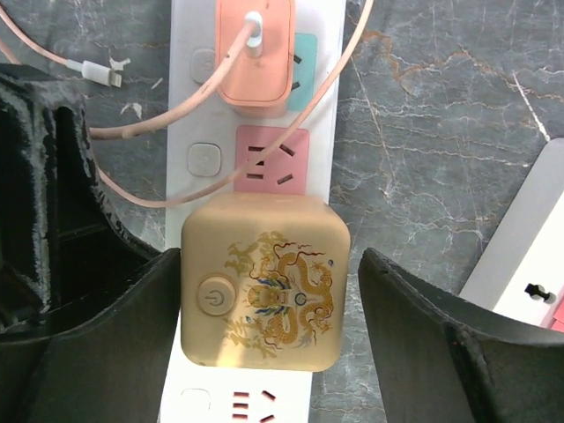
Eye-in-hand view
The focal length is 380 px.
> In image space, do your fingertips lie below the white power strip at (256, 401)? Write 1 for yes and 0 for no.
0.
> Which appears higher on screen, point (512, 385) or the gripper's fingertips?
The gripper's fingertips.
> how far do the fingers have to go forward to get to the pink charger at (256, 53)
4.3 centimeters.
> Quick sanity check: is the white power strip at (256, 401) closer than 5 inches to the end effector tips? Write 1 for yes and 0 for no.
1
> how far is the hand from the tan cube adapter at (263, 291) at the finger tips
2.6 centimeters.
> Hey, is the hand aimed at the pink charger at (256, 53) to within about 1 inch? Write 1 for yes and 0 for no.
0
